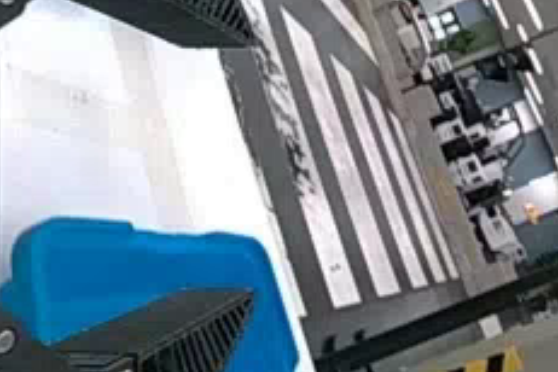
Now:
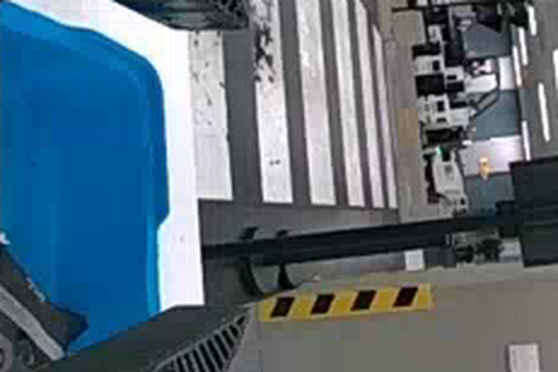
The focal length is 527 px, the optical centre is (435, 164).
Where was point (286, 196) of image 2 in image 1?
[353, 297]
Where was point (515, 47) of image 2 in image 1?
[526, 89]
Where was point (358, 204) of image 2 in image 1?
[422, 284]
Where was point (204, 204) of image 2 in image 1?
hidden
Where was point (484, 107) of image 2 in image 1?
[514, 155]
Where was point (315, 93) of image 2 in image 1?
[353, 190]
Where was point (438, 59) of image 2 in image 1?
[457, 122]
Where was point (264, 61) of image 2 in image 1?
[302, 176]
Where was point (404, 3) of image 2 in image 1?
[411, 82]
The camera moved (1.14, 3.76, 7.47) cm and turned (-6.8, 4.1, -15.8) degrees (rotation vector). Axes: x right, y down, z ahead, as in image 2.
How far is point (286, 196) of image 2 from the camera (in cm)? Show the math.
Same point in image 1: (353, 297)
Lens distortion: small
Without the rotation = (353, 297) rotated by (6.8, -4.1, 15.8) degrees = (292, 202)
Disparity in x = 292 - 286 = 6 px, too small to triangulate
Estimated depth ≈ 290.8 cm
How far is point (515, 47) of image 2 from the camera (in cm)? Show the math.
Same point in image 1: (526, 89)
Lens distortion: small
Without the rotation = (526, 89) rotated by (6.8, -4.1, 15.8) degrees = (515, 49)
Disparity in y = 49 - 47 = 2 px, too small to triangulate
Estimated depth ≈ 732.6 cm
